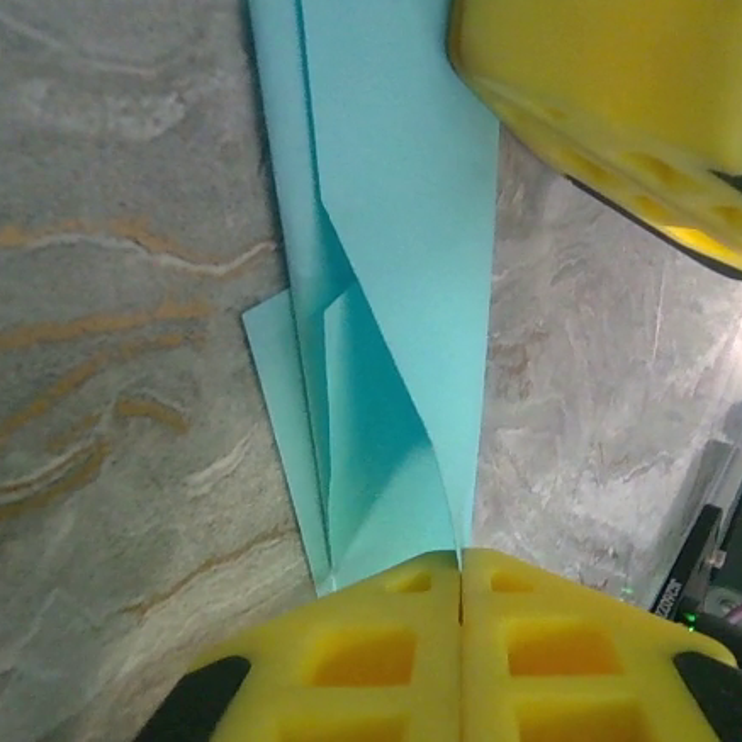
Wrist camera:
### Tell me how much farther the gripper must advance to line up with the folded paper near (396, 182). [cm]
1.4

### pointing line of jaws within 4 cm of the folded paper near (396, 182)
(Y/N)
N.

